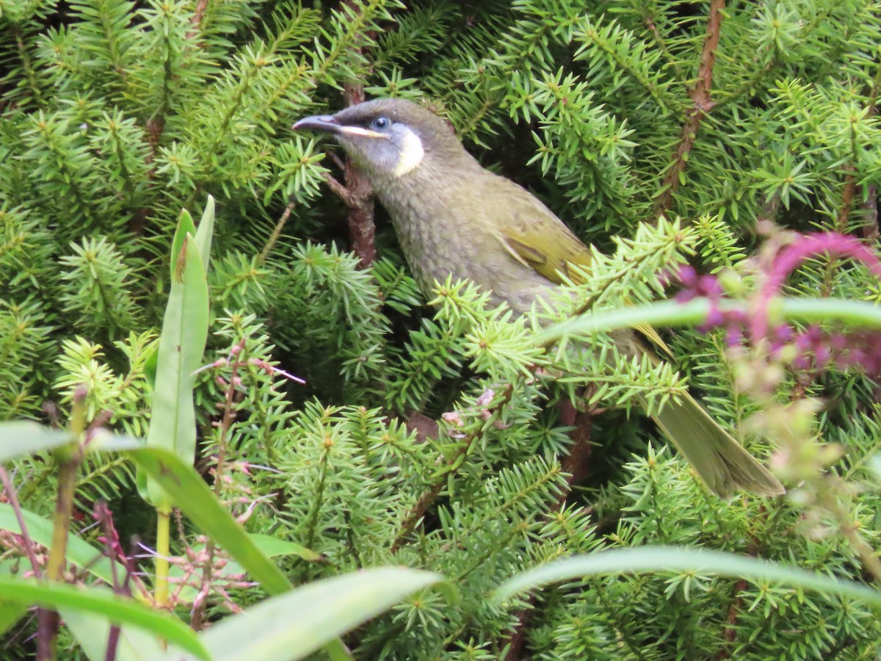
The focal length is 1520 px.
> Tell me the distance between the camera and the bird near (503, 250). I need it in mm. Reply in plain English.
492 millimetres or so.
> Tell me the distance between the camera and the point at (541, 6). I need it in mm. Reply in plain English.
423 millimetres or so.
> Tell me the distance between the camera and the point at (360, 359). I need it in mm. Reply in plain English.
406 millimetres or so.
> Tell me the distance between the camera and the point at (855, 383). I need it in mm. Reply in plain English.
415 millimetres or so.
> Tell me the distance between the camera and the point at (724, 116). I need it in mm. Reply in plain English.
425 millimetres or so.
